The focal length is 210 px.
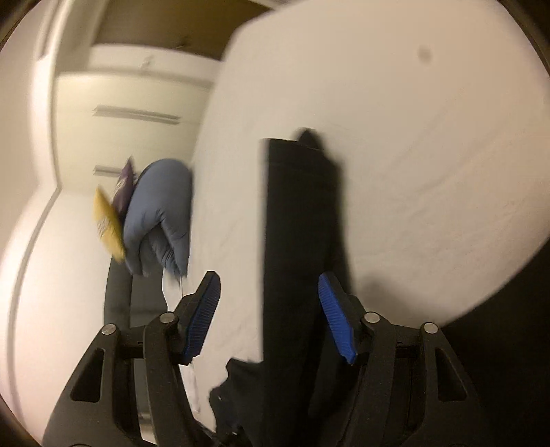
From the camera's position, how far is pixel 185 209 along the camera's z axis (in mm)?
1095

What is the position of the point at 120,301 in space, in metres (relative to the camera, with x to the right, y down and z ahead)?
(-1.454, 0.723, 1.598)

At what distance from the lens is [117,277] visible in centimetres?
173.6

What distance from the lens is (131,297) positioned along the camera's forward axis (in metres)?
1.672

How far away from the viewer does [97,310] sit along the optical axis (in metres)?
1.465

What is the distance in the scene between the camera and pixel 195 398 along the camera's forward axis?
0.883 meters

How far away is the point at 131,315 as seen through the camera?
5.111ft

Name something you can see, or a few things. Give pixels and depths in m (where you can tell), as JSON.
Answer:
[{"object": "folded blue blanket", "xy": [158, 213], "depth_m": 1.004}, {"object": "pant leg", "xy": [296, 241]}, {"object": "bed", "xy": [413, 172]}]

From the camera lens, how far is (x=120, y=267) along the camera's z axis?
181.8cm

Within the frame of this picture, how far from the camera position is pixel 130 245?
3.677 feet

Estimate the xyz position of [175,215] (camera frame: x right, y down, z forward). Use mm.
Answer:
(-502, -61, 1037)

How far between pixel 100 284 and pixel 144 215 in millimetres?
1427

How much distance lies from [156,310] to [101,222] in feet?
3.359
